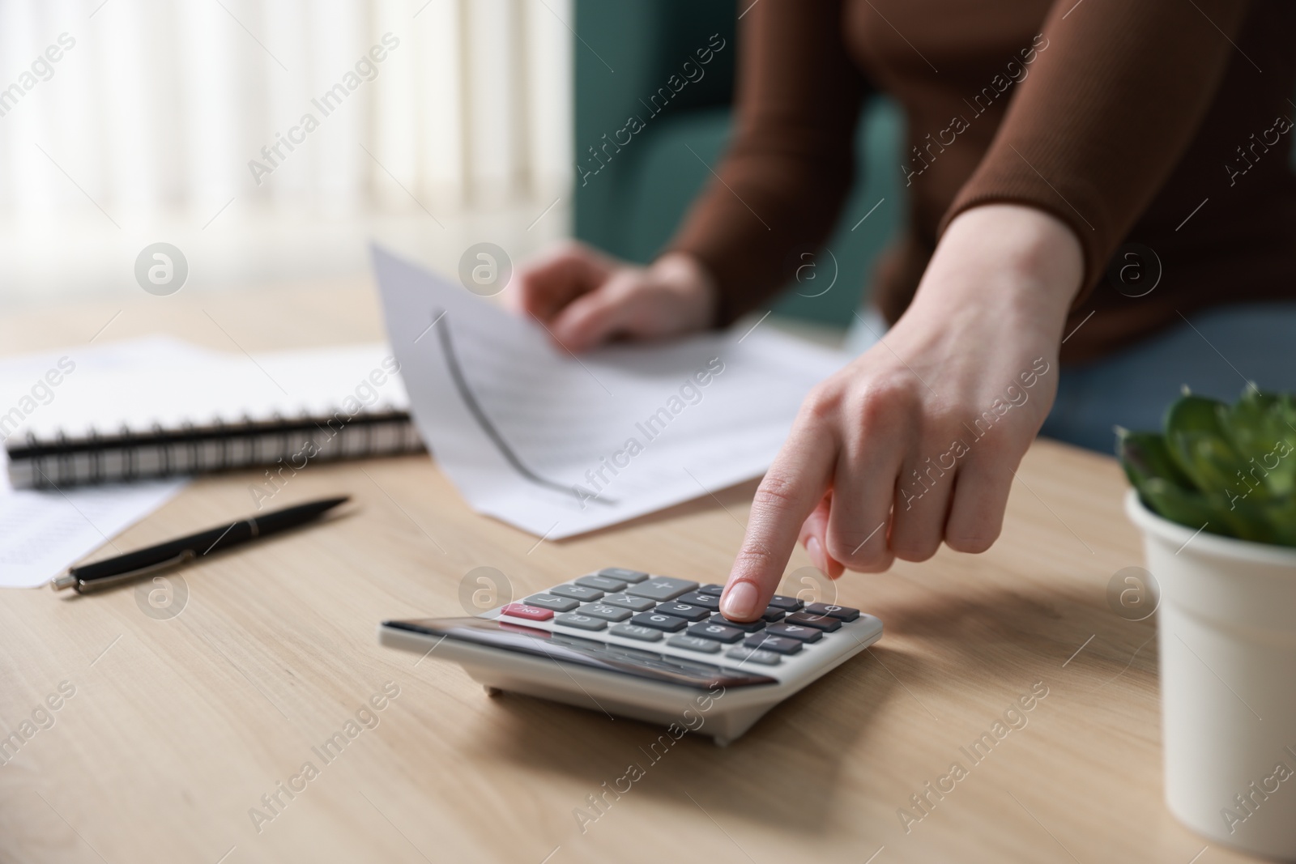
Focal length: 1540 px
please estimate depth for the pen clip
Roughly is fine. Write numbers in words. five hundred five millimetres
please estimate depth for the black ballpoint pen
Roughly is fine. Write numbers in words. five hundred twenty-two millimetres
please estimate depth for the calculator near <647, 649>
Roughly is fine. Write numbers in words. four hundred thirty-one millimetres
